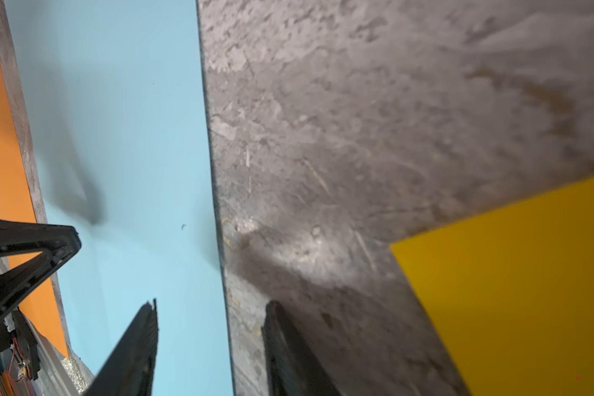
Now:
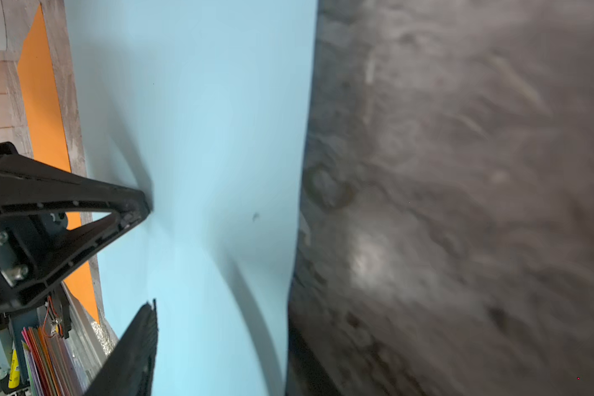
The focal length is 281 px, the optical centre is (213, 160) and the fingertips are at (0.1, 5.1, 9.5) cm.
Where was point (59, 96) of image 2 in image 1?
[19, 139]
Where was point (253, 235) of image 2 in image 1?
[184, 243]
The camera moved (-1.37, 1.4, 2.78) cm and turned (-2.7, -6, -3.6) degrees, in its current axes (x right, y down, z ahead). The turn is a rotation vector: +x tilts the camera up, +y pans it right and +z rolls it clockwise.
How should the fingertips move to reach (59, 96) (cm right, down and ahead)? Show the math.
Match in image 1: (19, 139)
Lens distortion: small, but non-square pixels can throw off triangulation
Depth ≈ 25.6 cm
Right of the camera ≈ -14.0 cm
Down from the camera ≈ -5.4 cm
From the fingertips = (right, down, depth) - fingertips = (-14.0, -5.4, 25.6) - (0.1, 5.1, 9.5) = (-14.1, -10.5, 16.1) cm
Between the fingers? no
